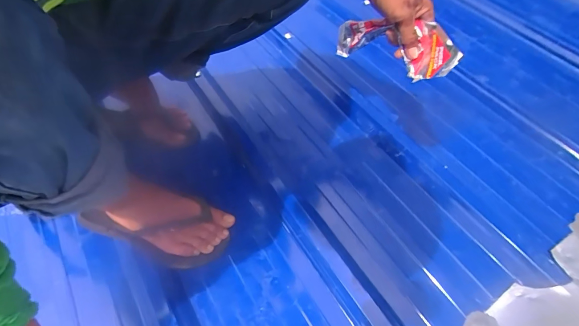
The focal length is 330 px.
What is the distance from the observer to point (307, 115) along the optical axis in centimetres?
69.5

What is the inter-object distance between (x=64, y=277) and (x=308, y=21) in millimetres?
761

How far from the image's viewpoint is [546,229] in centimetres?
52.8

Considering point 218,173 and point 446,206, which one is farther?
point 218,173

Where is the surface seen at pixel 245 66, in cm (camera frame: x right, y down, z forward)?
(-10.5, -23.1, 78.5)

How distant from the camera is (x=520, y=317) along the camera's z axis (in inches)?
17.82

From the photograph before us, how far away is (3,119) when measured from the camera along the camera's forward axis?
0.178 metres

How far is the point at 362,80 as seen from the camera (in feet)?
2.438

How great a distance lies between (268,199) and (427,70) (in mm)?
322

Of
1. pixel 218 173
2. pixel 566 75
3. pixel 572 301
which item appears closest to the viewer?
pixel 572 301

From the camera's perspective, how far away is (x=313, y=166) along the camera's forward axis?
2.037 ft

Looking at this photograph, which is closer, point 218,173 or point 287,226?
point 287,226

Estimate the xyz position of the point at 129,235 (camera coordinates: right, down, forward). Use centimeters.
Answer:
(-24.9, 11.4, 51.1)

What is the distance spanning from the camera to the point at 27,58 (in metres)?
0.182

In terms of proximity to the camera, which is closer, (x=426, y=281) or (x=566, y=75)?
(x=426, y=281)

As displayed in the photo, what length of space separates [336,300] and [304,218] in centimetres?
13.1

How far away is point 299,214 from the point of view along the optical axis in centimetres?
54.0

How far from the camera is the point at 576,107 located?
2.305 feet

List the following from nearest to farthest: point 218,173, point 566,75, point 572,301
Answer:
point 572,301
point 218,173
point 566,75

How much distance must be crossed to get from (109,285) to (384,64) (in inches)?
28.19

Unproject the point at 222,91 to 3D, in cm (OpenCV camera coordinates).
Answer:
(-14.9, -15.9, 72.8)

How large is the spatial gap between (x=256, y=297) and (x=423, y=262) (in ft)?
0.867

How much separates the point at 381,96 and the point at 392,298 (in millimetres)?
424
